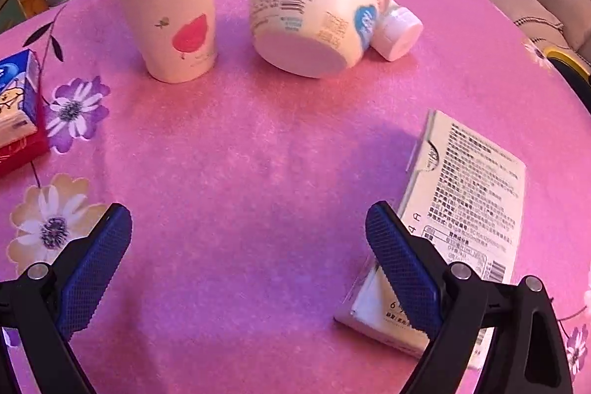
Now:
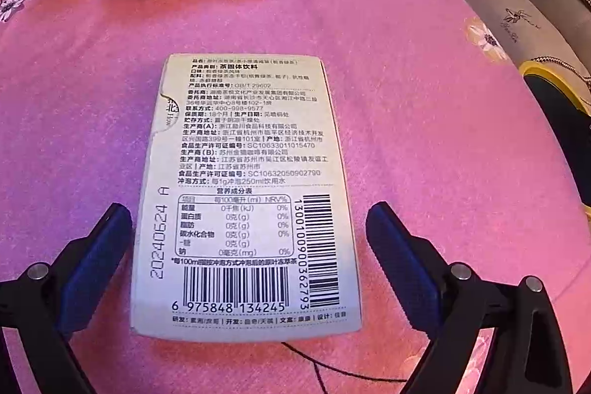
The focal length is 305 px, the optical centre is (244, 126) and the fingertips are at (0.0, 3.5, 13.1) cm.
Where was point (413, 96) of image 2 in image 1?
[544, 134]
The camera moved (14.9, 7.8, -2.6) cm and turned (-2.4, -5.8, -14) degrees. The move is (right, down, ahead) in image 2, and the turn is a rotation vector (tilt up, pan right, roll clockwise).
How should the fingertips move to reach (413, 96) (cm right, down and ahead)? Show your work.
Same point in image 1: (544, 134)
Lens distortion: too large to triangulate
Depth: about 16.8 cm
Right of the camera: about 10.5 cm
Down from the camera: about -1.9 cm
From the fingertips = (right, down, depth) - fingertips = (10.5, -1.9, 16.8) - (0.0, 3.5, 13.1) = (10.5, -5.4, 3.7) cm
Between the fingers? no
